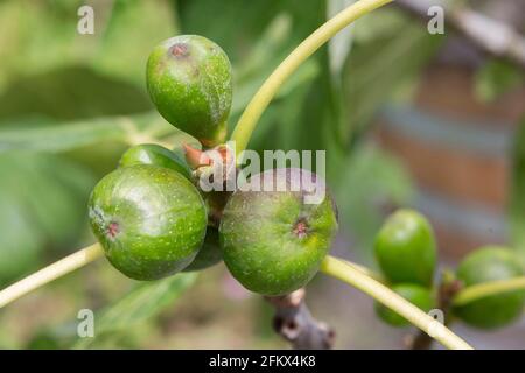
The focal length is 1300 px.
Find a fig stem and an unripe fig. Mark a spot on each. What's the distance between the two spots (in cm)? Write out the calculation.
Fig stem: at (391, 301), depth ≈ 39.7 cm
Unripe fig: at (277, 232), depth ≈ 39.2 cm
Offset across the image ≈ 4.1 cm
Depth offset = 39.7 − 39.2 = 0.5 cm
Straight-line distance = √(offset across the image² + depth offset²) = √(4.1² + 0.5²) = 4.1 cm
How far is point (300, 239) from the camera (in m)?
0.394
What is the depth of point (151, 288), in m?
0.500
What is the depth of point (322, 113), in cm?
55.4
